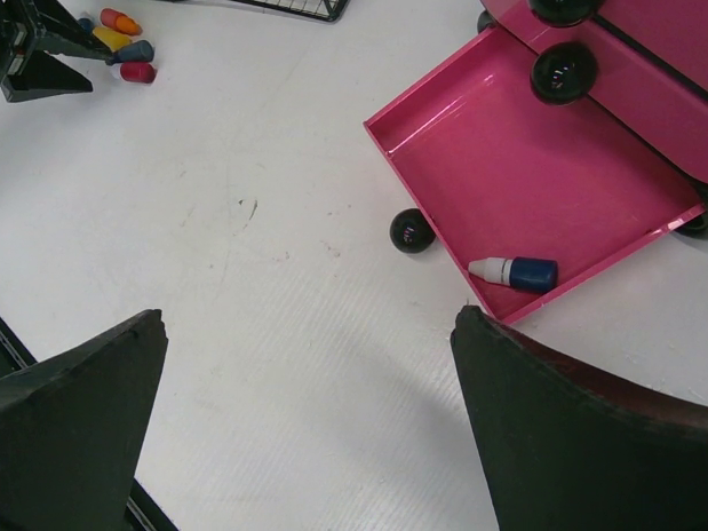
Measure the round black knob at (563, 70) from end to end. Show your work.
Real span ≈ 2.9 cm
Endpoints: (563, 42), (563, 103)
Span in pixels = 103 - 42 = 61 px
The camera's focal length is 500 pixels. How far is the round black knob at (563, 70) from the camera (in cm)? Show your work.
Depth = focal length · real span / span in pixels = 500 · 2.9 / 61 = 23.8 cm
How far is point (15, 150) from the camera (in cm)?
59.4
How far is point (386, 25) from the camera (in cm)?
41.8
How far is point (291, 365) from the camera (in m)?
0.367
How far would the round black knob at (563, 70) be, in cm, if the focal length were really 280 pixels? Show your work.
Depth = focal length · real span / span in pixels = 280 · 2.9 / 61 = 13.3 cm
